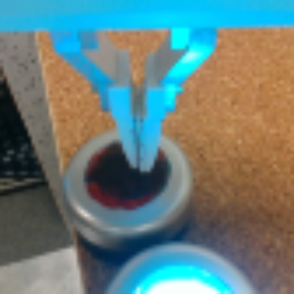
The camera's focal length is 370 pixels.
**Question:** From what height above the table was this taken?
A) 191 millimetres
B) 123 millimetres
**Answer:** A)

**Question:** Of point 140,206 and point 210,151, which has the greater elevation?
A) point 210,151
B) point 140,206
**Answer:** B)

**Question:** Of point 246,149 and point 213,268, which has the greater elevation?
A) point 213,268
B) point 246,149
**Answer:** A)

